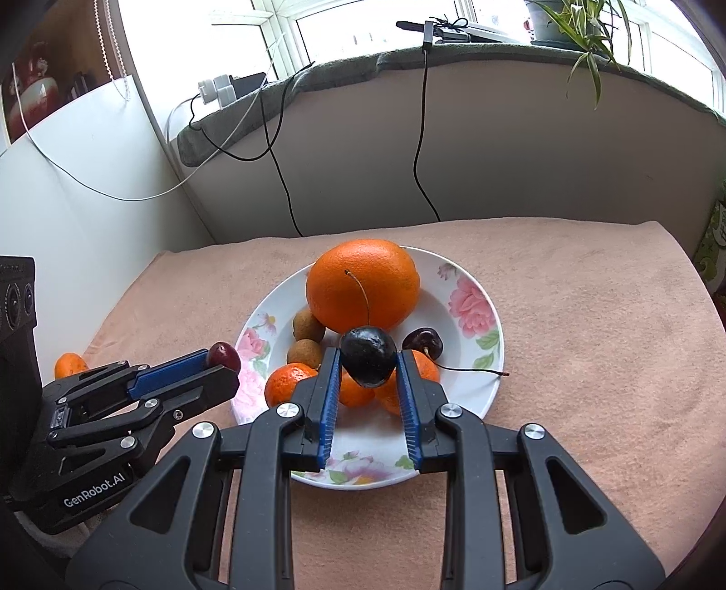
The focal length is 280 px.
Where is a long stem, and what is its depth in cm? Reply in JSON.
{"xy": [349, 273], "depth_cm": 16.2}
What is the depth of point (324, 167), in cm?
40.0
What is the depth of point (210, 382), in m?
0.116
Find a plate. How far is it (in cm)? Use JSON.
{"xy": [369, 455], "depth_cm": 12.6}
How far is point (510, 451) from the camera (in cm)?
6.3
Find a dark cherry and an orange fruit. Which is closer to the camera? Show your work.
Dark cherry: pixel (366, 347), depth ≈ 11.2 cm
Orange fruit: pixel (381, 265), depth ≈ 16.3 cm
Compare the depths: 11.2 < 16.3
Closer: dark cherry
